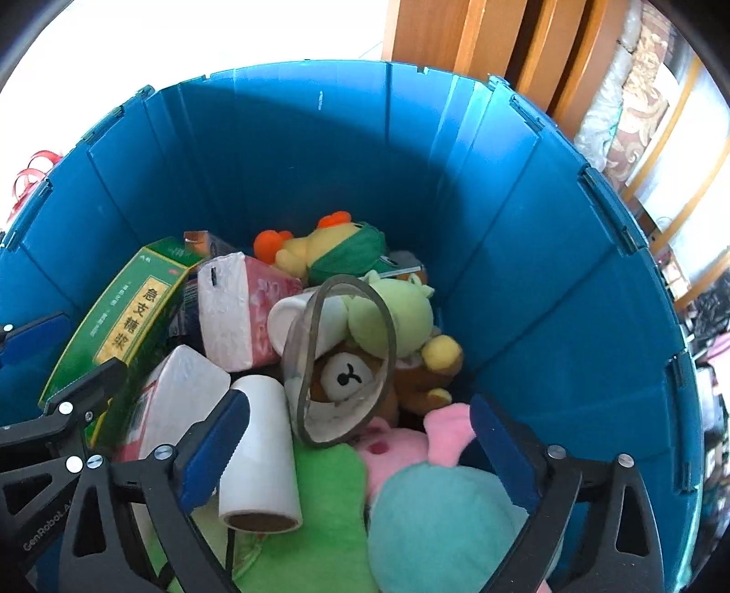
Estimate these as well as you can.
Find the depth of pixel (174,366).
I'd estimate 14.3 centimetres.

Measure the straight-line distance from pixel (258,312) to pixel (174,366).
The distance is about 7.8 centimetres.

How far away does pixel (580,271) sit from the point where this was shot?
Pixel (580,271) sits about 12.3 centimetres away.

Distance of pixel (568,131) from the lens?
Roughly 42.3 centimetres.

